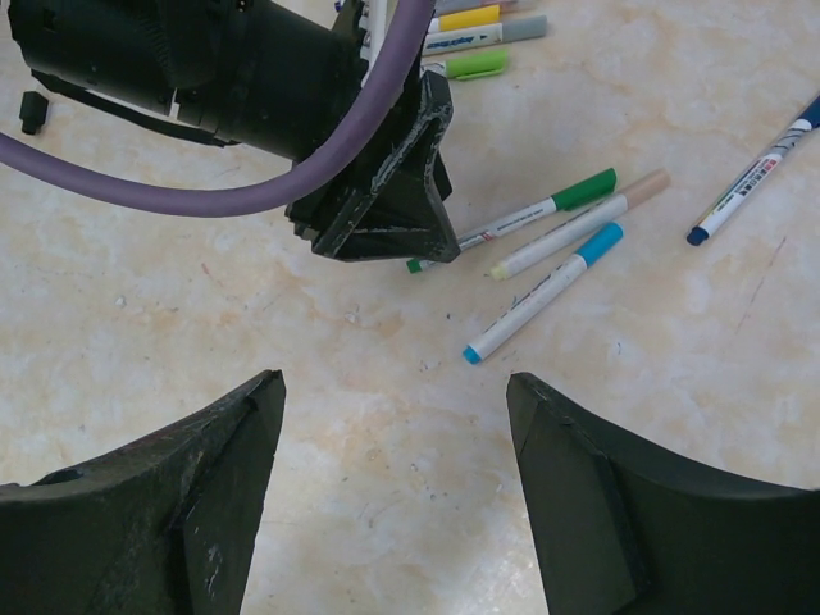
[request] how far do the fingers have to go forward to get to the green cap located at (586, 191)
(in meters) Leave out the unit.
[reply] 0.176
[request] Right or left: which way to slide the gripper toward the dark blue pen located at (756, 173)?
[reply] right
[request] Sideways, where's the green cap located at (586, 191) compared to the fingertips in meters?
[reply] right: 0.114
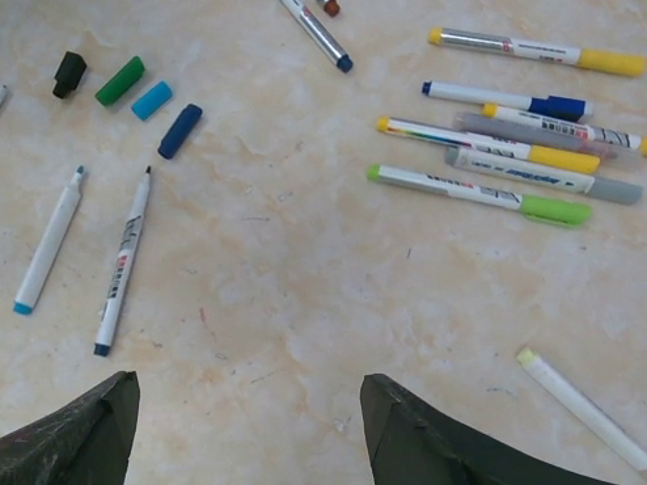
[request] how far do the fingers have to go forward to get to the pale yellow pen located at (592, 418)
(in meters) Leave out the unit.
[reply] 0.067
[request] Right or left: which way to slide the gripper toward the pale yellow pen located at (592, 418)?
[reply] right
